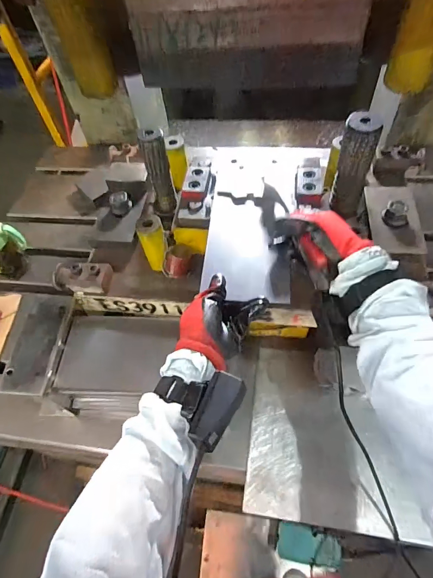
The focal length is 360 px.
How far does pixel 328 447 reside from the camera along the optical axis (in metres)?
0.567

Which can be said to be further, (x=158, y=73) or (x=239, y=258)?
(x=239, y=258)

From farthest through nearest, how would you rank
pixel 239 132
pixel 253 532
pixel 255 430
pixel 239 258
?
pixel 239 132 > pixel 253 532 > pixel 255 430 > pixel 239 258

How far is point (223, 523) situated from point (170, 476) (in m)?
1.119

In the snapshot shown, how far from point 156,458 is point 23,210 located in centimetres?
79.8

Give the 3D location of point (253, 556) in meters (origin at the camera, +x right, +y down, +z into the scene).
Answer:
(0.119, 0.852, 1.133)

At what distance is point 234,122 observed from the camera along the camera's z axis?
4.790ft

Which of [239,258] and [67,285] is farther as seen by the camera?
[67,285]

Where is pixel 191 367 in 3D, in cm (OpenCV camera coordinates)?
(-2.6, 8.2, 37.3)

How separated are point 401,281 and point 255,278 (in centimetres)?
18.5

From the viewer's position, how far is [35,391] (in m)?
0.521

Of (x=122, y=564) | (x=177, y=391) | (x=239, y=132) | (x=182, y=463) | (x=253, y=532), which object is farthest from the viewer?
(x=239, y=132)

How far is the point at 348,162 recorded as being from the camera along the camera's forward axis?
19.67 inches

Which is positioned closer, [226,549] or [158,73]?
[158,73]

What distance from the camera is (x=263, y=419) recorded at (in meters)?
0.588

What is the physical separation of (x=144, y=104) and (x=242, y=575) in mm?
1496

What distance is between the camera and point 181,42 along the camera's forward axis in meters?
0.352

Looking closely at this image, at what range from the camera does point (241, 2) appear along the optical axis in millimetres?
314

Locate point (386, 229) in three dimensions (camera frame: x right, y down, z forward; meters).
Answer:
(0.285, -0.099, 0.596)

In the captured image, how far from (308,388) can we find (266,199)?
320mm

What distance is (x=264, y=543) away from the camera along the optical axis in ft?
3.767

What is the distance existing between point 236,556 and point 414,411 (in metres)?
1.159

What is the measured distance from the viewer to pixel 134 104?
1079 mm
